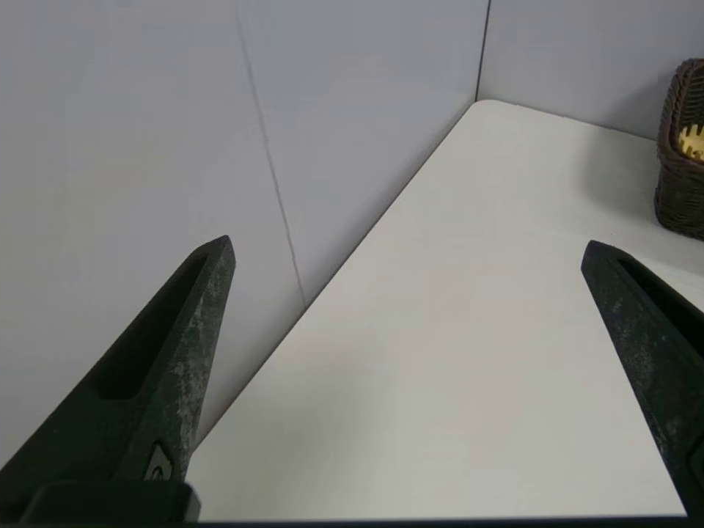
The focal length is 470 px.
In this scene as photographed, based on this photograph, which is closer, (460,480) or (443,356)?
(460,480)

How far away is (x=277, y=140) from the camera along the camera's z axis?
0.335 metres

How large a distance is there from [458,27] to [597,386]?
0.397 meters

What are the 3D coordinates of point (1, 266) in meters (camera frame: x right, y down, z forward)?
(-0.150, 0.001, 0.209)

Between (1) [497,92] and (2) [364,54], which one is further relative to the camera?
(1) [497,92]

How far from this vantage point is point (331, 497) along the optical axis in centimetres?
32.0

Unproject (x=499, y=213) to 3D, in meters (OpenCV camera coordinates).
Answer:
(0.155, -0.053, 0.491)

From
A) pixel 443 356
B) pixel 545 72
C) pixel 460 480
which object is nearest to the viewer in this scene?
pixel 460 480

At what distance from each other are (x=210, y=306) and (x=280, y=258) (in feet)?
0.952

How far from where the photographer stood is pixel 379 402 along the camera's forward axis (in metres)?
0.363

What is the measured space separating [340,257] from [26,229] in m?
0.300

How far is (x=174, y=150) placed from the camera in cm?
26.3

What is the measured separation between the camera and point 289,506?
1.044 feet

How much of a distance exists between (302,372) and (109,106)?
0.240m

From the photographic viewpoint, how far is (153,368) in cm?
7.9

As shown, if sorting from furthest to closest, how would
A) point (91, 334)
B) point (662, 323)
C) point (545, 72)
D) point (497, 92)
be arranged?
1. point (497, 92)
2. point (545, 72)
3. point (91, 334)
4. point (662, 323)

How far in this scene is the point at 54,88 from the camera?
7.91 inches

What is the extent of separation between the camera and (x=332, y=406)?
0.364m

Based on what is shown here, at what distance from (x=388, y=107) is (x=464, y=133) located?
175 mm

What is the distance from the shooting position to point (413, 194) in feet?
1.706

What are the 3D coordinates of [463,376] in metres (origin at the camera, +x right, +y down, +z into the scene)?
(0.089, 0.090, 0.371)

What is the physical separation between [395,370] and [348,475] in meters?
0.088

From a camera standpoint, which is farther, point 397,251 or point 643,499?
point 397,251
